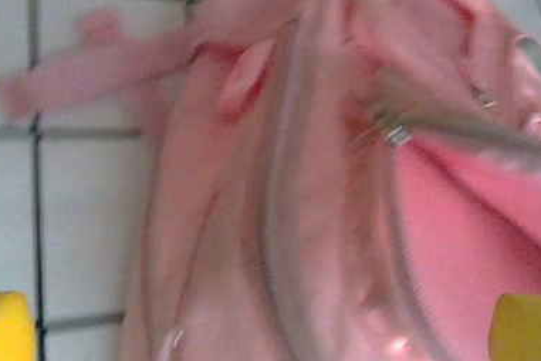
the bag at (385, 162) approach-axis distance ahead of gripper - 11 centimetres.
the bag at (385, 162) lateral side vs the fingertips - Right.
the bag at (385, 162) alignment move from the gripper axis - 5 centimetres right / 4 centimetres down.
